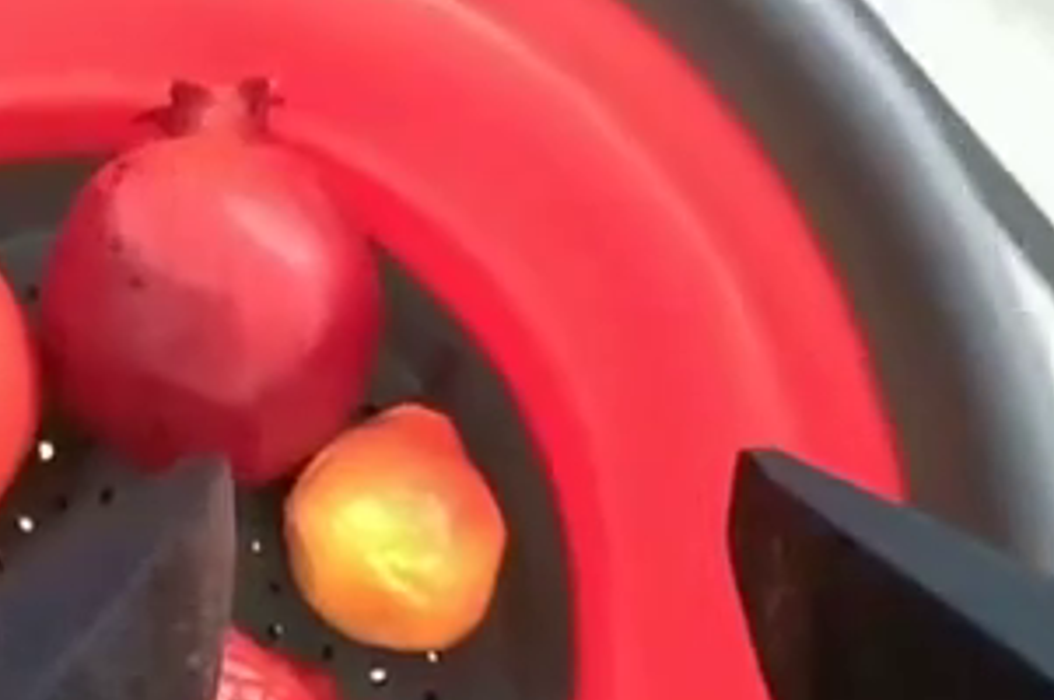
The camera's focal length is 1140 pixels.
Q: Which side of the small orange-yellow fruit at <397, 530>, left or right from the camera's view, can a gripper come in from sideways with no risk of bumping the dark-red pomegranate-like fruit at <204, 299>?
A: right
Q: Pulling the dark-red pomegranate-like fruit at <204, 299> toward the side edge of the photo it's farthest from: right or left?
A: right
